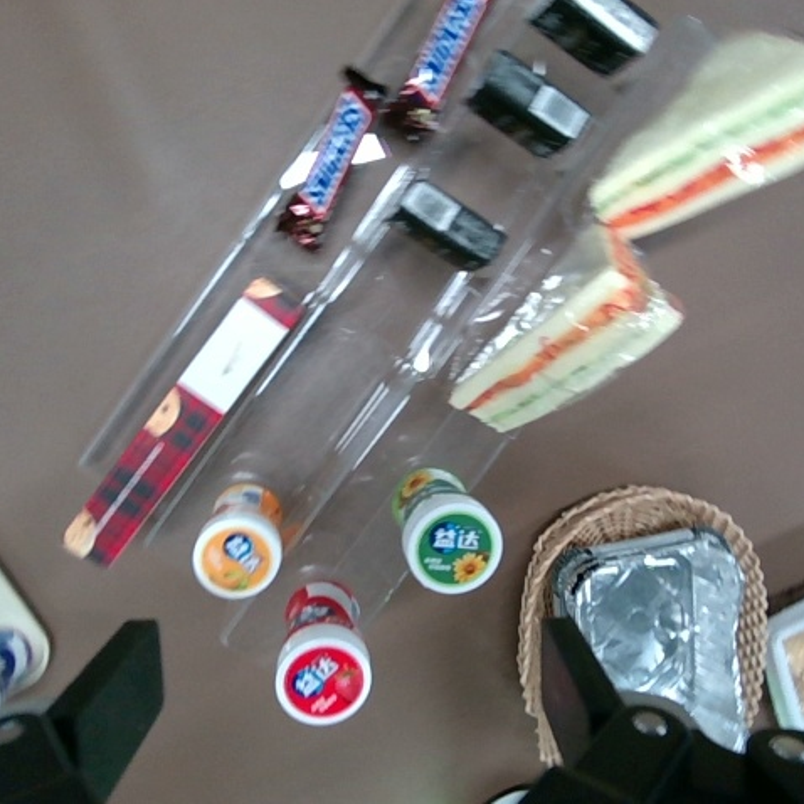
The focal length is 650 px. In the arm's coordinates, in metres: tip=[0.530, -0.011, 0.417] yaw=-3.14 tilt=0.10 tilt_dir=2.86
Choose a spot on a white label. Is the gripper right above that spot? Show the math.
White label: at (243, 342)
Going straight down, the gripper lands at: (340, 388)
Error right in the picture ~ -0.066 m
Error up in the picture ~ 0.050 m
Picture right, in the arm's axes = (cos(yaw), sin(yaw)) = (cos(-3.14), sin(-3.14)) = (-1.000, -0.002)
Picture up, in the arm's axes = (-sin(yaw), cos(yaw)) = (0.002, -1.000)
Move = error right * picture right + error up * picture up = -0.066 * (-1.000, -0.002) + 0.050 * (0.002, -1.000) = (0.066, -0.050) m
Goal = tip + move = (0.530, -0.011) + (0.066, -0.050) = (0.596, -0.061) m
Length of the move = sqrt(0.066**2 + (-0.050)**2) = 0.083 m
Lined up (within 0.02 m)? 0.083 >= 0.02, so no
